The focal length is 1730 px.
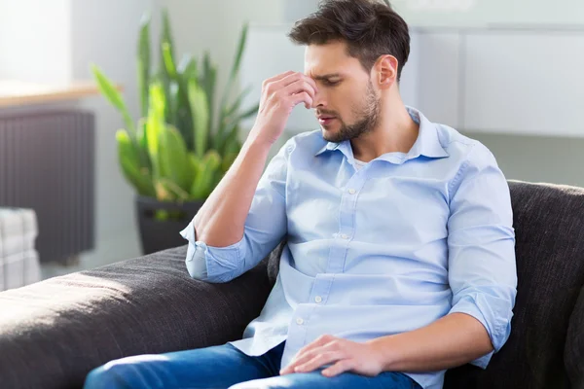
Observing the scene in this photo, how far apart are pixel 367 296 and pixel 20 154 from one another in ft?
12.0

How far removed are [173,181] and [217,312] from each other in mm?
3398

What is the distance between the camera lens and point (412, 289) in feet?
10.6

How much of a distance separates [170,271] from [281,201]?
10.7 inches

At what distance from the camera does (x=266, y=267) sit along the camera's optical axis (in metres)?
3.75

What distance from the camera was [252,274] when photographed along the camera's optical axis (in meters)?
3.68

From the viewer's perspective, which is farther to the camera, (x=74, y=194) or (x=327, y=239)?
(x=74, y=194)

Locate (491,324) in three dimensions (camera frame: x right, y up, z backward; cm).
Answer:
(35, -23, -303)

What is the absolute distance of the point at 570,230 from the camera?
3.23 metres

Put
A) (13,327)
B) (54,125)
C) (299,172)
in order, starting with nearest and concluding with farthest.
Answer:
(13,327), (299,172), (54,125)

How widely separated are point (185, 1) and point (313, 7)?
0.91 m

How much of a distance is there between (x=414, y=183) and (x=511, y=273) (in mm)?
306

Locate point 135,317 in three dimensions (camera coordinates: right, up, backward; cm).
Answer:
(-29, -23, -318)

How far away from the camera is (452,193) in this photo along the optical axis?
129 inches

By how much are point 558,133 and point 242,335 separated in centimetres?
263

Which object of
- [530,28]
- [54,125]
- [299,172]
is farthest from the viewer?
[54,125]

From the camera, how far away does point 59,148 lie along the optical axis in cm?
697

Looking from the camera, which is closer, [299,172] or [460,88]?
[299,172]

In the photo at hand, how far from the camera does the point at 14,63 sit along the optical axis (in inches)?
290

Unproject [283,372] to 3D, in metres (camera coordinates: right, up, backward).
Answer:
(-0.01, -0.30, -2.91)

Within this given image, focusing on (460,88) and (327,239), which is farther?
(460,88)

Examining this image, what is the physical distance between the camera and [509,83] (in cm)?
599

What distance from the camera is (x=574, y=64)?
18.9 feet
